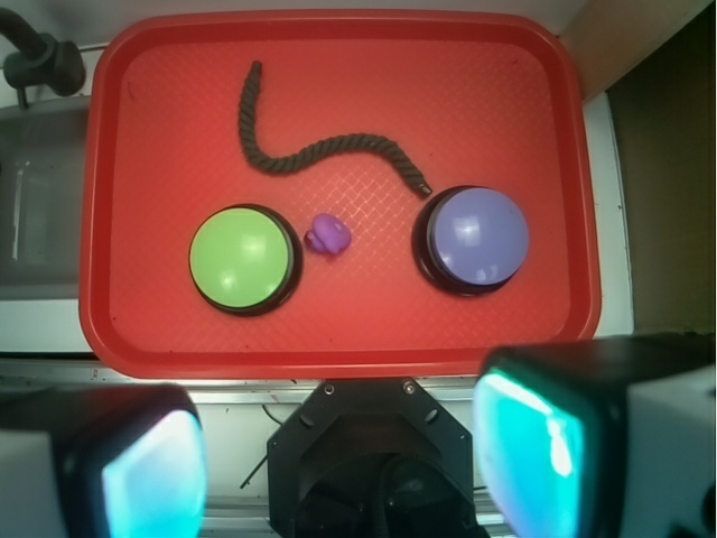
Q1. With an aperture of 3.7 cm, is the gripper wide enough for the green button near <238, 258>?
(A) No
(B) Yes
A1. A

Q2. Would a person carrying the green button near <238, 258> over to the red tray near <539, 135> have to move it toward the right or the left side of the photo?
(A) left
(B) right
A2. B

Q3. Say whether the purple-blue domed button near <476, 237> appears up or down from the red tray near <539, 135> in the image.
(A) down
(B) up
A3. A

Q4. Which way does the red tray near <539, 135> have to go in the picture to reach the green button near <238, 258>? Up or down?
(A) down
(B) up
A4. A

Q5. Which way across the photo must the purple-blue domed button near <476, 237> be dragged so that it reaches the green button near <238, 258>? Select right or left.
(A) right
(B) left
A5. B

